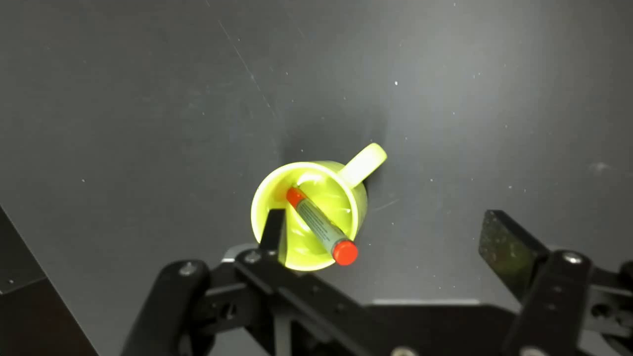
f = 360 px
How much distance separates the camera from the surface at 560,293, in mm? 91
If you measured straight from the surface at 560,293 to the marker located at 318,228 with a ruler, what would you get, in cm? 19.6
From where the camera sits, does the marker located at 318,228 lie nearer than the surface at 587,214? Yes
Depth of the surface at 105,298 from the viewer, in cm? 45.5
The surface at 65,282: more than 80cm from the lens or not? No
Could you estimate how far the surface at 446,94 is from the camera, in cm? 34.3
